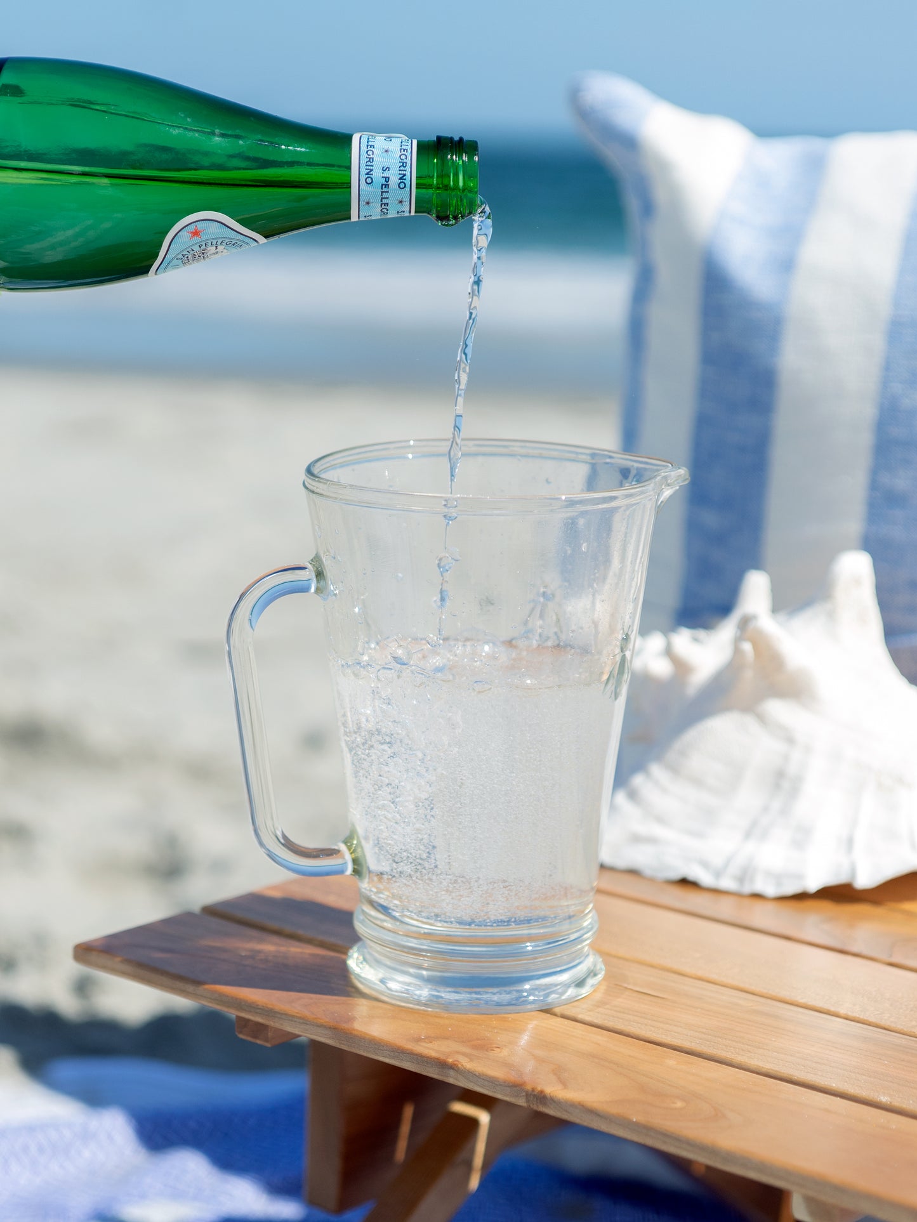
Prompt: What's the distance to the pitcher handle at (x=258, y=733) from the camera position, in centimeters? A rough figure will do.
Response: approximately 68 centimeters

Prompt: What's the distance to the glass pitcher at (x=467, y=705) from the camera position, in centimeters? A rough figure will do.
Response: approximately 62 centimeters

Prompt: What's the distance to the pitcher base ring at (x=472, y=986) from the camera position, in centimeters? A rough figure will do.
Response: approximately 65 centimeters

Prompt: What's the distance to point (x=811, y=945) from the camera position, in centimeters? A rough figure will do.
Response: approximately 72 centimeters

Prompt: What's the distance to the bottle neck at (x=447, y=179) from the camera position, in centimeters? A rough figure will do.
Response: approximately 68 centimeters

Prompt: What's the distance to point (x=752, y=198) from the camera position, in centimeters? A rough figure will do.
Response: approximately 97 centimeters

